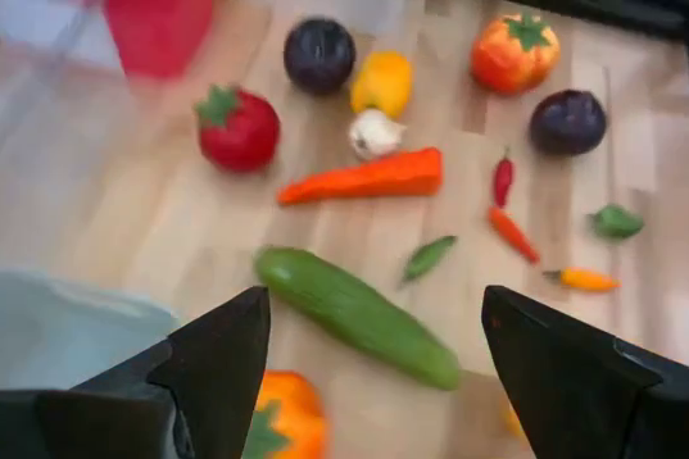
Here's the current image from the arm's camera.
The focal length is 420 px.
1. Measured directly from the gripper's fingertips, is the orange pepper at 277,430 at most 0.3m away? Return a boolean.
True
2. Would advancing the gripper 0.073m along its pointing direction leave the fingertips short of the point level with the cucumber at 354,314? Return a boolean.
True
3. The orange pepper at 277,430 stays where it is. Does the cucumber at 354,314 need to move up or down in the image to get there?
down
